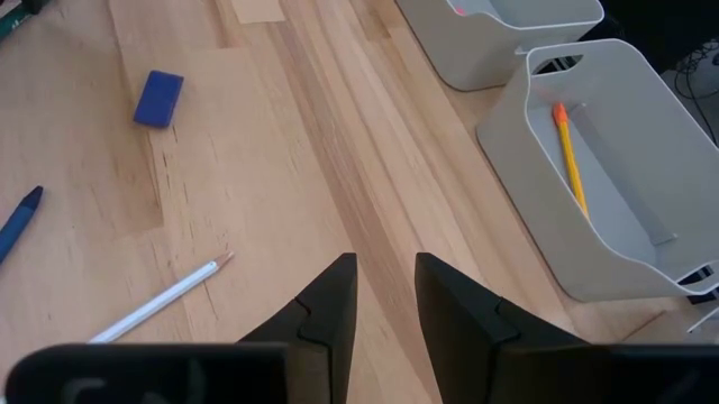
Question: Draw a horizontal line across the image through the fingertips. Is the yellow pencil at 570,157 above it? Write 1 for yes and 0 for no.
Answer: 1

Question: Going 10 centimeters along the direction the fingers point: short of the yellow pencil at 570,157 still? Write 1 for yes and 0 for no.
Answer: 1

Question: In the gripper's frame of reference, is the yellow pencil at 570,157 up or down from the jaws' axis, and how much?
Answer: down by 0.8 inches

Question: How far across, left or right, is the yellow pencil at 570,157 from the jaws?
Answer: right by 7.4 inches

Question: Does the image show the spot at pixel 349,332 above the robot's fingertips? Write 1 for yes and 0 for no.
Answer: 0

